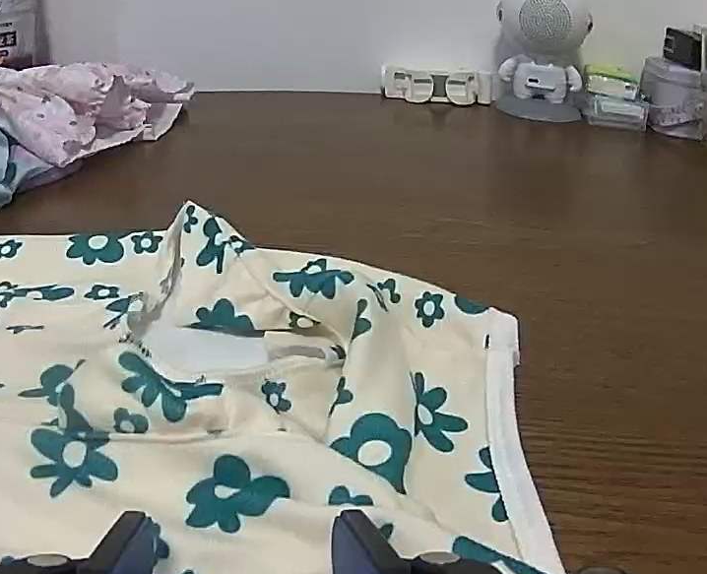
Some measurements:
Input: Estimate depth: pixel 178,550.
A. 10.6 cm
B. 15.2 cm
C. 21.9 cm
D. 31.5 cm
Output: B. 15.2 cm
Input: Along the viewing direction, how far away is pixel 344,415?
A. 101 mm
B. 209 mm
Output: B. 209 mm
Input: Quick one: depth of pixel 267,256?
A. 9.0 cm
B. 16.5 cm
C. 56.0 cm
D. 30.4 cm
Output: D. 30.4 cm
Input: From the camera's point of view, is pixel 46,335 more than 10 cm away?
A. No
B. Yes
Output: B. Yes
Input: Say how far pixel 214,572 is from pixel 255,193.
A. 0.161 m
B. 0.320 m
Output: B. 0.320 m
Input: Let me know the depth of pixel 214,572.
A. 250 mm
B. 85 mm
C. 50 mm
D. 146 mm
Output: D. 146 mm
